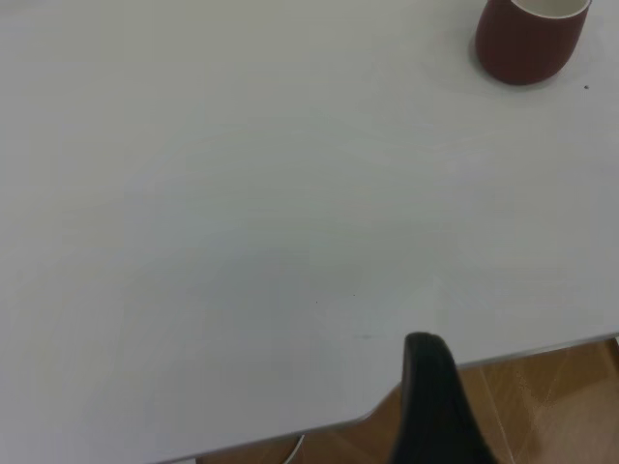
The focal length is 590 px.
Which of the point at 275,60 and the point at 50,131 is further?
the point at 275,60

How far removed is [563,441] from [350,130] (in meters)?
1.022

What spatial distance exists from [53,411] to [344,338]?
0.233 m

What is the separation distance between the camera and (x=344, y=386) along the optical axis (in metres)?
0.470

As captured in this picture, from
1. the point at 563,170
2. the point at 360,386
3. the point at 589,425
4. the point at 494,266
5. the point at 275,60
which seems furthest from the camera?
the point at 589,425

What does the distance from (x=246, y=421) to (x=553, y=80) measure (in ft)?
1.455

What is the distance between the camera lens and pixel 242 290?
50.4cm

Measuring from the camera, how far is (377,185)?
1.802 ft

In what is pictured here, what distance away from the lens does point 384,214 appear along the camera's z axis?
536 millimetres

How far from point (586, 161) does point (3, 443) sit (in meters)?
0.550

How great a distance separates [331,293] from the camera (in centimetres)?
50.4

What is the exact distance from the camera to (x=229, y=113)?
1.915 feet

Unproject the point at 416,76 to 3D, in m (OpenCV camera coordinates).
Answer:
(0.102, -0.165, 0.604)

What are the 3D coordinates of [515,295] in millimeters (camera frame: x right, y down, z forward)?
(169, 48, 503)

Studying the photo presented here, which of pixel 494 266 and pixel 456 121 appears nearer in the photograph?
pixel 494 266

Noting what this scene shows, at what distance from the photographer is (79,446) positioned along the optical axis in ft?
1.477

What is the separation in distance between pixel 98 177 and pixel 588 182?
0.453 meters

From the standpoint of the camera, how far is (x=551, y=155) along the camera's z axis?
56.4 cm

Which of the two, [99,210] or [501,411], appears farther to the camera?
[501,411]

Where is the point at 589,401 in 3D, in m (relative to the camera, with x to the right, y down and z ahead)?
(0.603, 0.360, 1.321)

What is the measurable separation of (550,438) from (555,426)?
0.092 ft

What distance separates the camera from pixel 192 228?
530mm

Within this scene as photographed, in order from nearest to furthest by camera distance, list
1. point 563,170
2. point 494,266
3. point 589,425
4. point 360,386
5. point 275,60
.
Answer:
point 360,386 < point 494,266 < point 563,170 < point 275,60 < point 589,425
